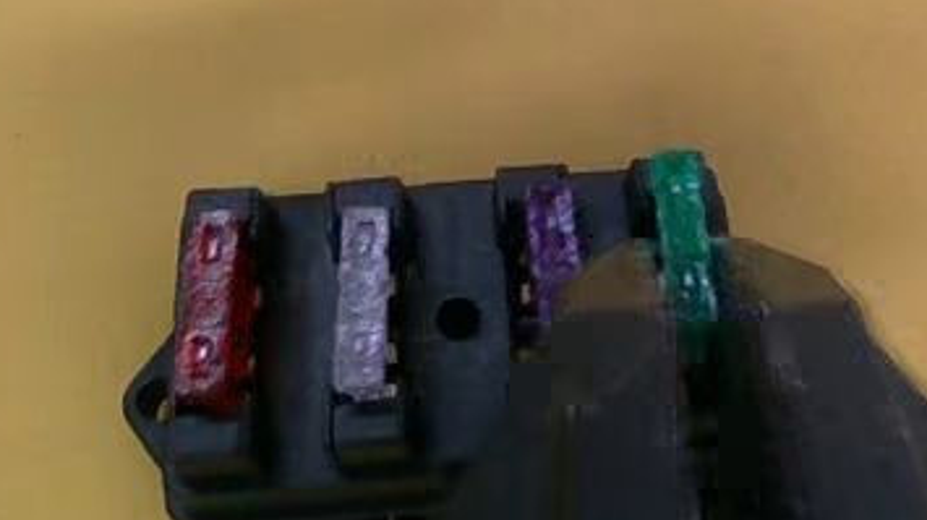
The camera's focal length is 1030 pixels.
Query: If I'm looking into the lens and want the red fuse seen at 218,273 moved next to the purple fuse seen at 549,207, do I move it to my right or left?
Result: left
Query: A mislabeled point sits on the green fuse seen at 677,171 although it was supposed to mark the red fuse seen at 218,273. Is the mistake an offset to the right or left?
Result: right
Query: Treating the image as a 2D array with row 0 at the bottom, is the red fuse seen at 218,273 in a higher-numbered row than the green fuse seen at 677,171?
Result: no
